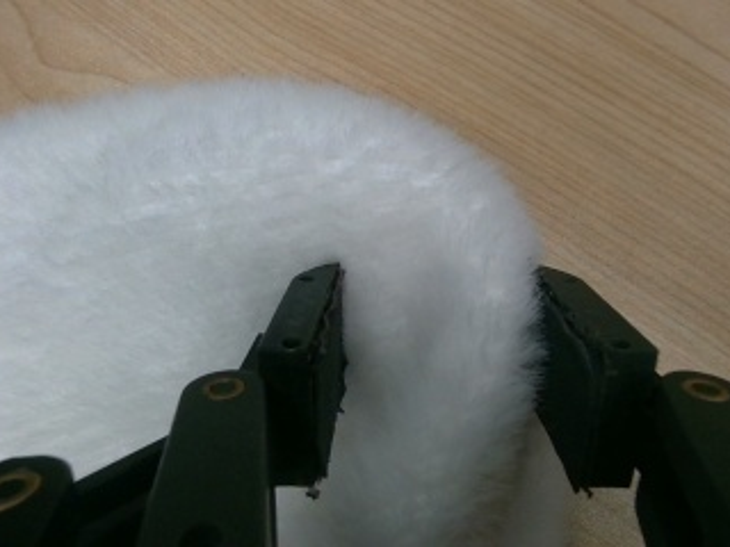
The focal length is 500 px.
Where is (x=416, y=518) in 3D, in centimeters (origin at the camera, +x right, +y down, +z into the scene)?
(0.9, 4.3, 8.5)

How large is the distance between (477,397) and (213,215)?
6.2cm

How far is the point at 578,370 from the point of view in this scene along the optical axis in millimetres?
73

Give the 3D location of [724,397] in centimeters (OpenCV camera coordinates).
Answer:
(4.7, 1.6, 6.2)

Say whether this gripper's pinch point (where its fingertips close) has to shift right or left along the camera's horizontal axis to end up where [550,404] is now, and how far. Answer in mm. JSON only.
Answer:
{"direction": "right", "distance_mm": 17}

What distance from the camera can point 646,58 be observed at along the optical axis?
124 millimetres

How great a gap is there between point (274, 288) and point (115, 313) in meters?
0.03

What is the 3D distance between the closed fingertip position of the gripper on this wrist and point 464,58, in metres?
0.07

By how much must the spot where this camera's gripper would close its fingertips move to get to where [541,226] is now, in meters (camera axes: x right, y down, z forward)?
(0.029, -0.018, 0.007)

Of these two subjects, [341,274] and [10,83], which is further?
[10,83]

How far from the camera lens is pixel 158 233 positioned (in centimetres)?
10.1

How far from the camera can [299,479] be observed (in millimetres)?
73

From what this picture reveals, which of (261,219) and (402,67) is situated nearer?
(261,219)

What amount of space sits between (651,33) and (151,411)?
14.9cm

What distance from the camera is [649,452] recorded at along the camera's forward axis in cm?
6.5

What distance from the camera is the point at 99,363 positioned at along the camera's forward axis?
9.7 cm

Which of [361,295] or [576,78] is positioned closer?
[361,295]

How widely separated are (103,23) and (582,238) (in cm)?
14.2

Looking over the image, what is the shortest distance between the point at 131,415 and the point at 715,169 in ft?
0.47

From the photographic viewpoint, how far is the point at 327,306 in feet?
0.28

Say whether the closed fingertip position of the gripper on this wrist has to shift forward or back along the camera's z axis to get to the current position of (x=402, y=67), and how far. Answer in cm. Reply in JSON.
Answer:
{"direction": "forward", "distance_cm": 1.9}

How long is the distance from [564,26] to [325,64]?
6.4 centimetres

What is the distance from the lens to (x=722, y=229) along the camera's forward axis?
0.11 metres

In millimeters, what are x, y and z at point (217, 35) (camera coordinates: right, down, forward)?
(-40, -65, 137)

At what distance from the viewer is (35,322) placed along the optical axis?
0.10m
